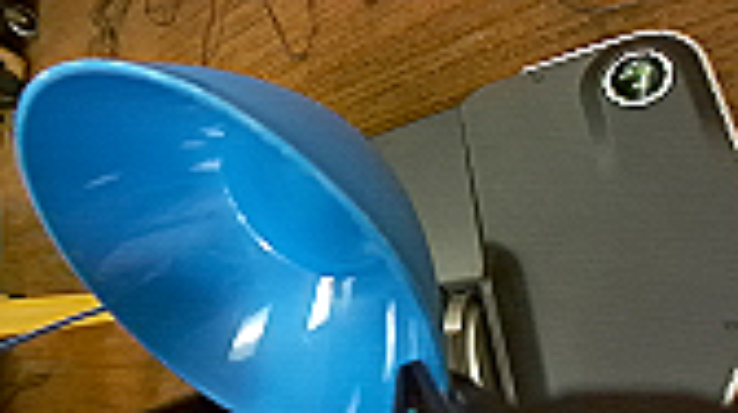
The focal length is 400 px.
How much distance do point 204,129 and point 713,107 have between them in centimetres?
41.9

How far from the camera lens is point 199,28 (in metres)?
0.961

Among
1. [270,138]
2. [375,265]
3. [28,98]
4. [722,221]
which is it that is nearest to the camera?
[270,138]

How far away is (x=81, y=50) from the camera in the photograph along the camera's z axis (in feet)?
3.679

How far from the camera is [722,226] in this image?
33.6cm

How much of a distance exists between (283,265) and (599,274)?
31.7 cm

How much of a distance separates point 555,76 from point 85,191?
1.423 feet

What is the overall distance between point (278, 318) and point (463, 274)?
0.302 metres

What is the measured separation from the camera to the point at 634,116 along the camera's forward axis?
381 millimetres

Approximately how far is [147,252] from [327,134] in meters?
0.122

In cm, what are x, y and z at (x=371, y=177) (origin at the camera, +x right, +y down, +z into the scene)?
(0.1, -0.8, 11.2)

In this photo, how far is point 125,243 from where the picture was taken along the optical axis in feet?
0.576

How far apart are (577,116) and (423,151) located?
0.199 meters

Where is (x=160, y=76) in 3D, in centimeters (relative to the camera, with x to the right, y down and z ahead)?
(-5.0, -3.1, 9.6)

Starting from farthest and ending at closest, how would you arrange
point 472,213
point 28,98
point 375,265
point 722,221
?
1. point 472,213
2. point 722,221
3. point 375,265
4. point 28,98

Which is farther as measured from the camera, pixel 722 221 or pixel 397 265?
pixel 722 221

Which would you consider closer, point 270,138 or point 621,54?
point 270,138

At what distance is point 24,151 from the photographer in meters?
0.131

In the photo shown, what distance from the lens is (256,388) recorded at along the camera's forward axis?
0.184 m

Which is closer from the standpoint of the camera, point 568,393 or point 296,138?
point 296,138

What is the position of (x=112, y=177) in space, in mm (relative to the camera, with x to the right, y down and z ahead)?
(-104, -12, 162)

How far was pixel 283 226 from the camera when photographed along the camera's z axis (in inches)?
7.55

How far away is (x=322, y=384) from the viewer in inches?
7.10
